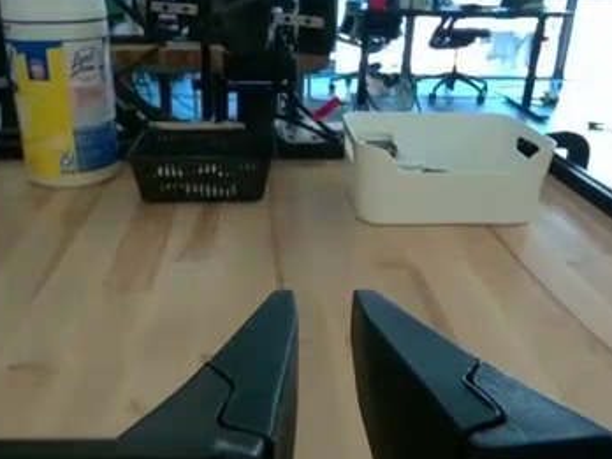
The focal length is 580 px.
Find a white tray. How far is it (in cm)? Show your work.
Location: (458, 176)
Edges: (350, 168), (547, 168)
Apparent size = 547 − 350 = 197 px
Actual size ≈ 18.6 cm
Depth = focal length × actual size / apparent size = 580 × 18.6 / 197 = 54.8 cm
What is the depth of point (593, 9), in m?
4.16
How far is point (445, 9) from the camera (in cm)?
407.8
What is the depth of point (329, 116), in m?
0.79
